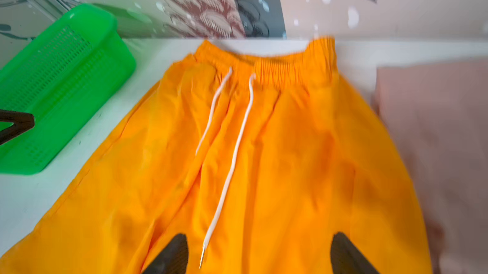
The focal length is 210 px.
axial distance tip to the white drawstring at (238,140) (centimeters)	19.2
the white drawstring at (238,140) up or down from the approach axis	down
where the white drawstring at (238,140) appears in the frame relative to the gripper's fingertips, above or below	above
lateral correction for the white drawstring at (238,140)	left
